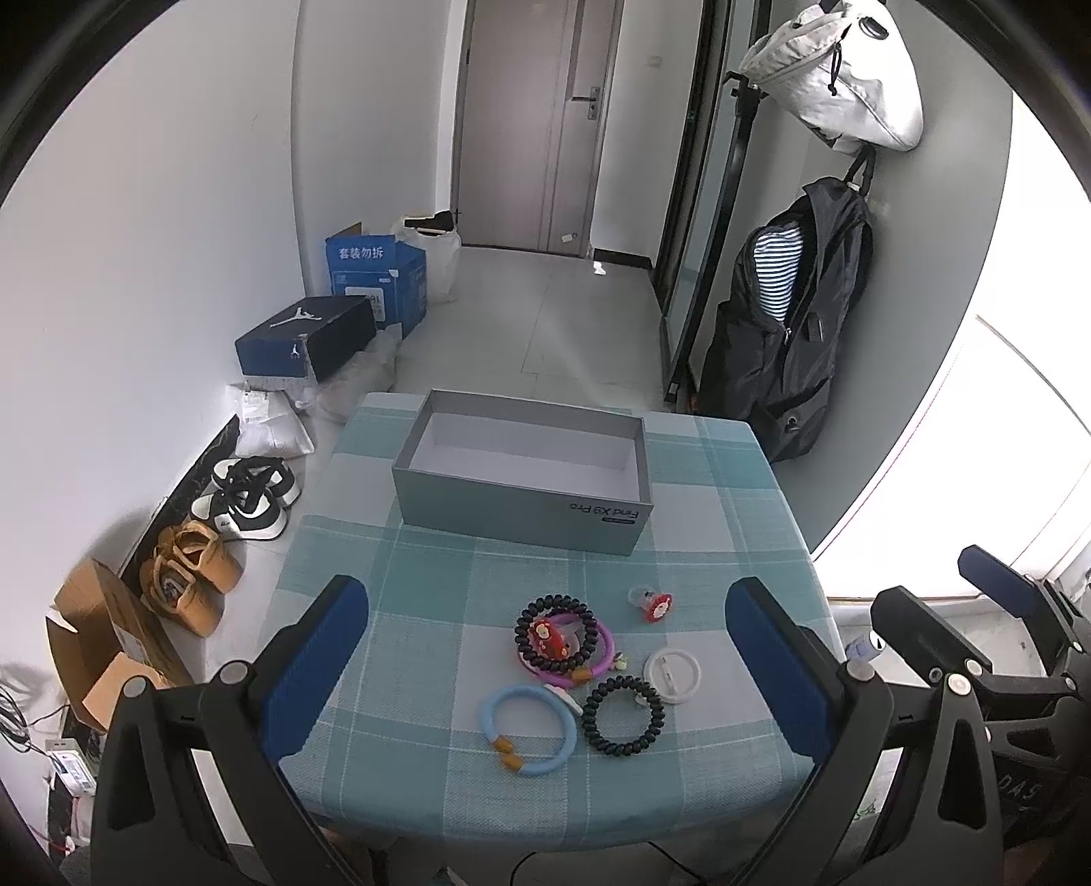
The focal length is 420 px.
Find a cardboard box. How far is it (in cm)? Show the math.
Position in the image: (528, 471)
Opposite edges: (514, 541), (534, 401)
Size in pixels = √((534 − 514)² + (541 − 401)²) = 141 px
True size ≈ 11.6 cm
Depth = focal length × true size ÷ size in pixels = 420 × 11.6 ÷ 141 = 34.6 cm
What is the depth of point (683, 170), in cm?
160.7
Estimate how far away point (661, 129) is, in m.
1.684
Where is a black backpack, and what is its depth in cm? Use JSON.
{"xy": [767, 376], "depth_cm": 52.3}
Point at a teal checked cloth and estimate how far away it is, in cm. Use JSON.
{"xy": [395, 755], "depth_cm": 19.3}
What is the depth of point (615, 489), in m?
0.360
